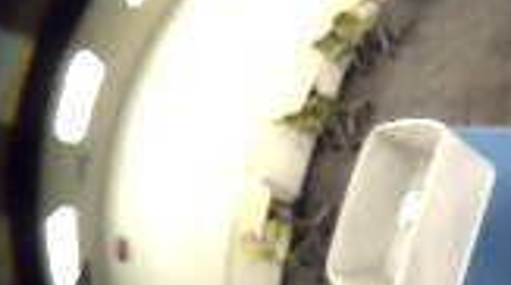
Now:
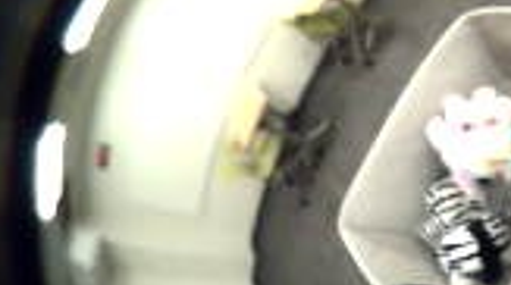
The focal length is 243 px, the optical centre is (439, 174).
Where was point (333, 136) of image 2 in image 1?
[336, 215]
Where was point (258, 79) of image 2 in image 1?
[261, 176]
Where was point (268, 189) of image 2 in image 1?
[285, 272]
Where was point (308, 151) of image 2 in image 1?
[317, 233]
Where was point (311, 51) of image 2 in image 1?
[305, 144]
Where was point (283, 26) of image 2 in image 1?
[273, 125]
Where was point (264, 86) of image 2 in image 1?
[267, 180]
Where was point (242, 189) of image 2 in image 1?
[262, 275]
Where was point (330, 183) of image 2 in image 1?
hidden
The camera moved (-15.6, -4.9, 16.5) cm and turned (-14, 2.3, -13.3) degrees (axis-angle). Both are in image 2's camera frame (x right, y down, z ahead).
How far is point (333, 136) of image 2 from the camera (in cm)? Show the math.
Match in image 1: (336, 215)
Lens distortion: too large to triangulate
Depth ~ 186.1 cm
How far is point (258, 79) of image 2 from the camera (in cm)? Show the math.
Match in image 1: (261, 176)
Lens distortion: too large to triangulate
Depth ~ 188.1 cm
